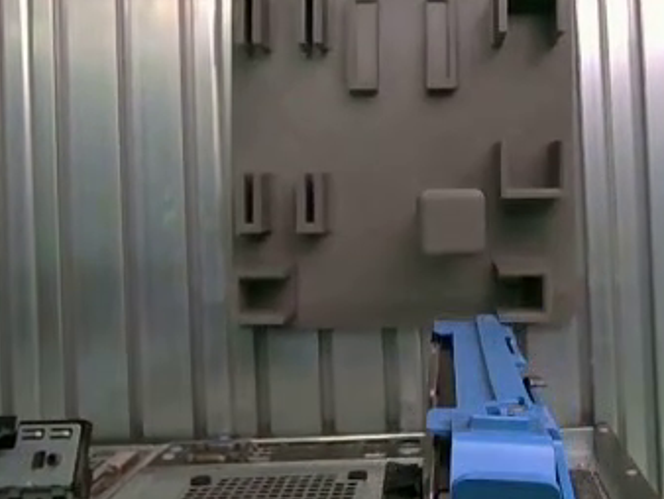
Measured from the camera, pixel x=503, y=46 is 45.1 cm away.
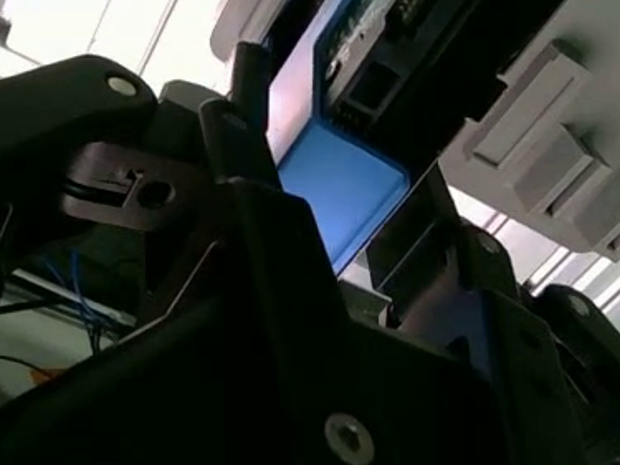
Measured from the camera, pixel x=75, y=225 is 10.5 cm away.
